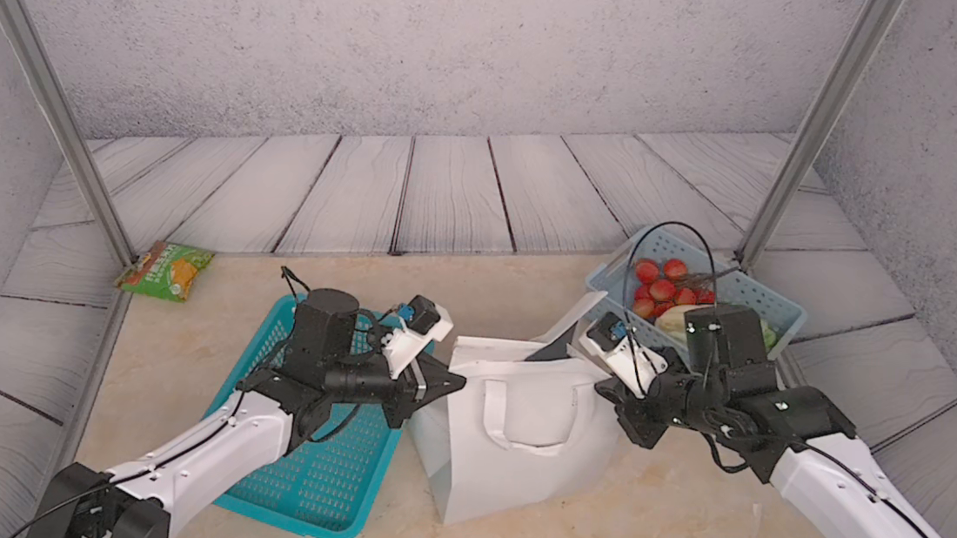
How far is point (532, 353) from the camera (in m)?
0.777
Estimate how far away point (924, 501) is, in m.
0.863
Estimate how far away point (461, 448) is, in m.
0.817
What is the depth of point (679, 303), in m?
1.113
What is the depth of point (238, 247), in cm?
127.3
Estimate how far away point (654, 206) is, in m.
1.193
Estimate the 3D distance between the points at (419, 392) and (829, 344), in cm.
74.7
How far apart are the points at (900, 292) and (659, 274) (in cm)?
34.2
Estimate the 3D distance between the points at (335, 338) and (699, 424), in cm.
37.4
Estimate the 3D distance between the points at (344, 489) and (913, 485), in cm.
77.1
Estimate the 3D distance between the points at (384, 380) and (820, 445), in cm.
41.0
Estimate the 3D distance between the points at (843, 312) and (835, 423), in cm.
60.8
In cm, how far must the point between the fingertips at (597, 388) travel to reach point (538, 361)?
8.5
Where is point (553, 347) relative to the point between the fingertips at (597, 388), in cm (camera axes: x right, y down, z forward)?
-6.1, -5.2, -3.3
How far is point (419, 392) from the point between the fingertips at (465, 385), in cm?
9.6
